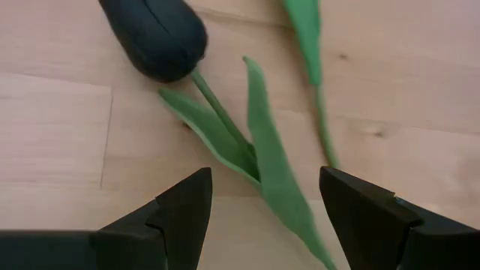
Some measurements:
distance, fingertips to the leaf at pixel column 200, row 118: 4.4 cm
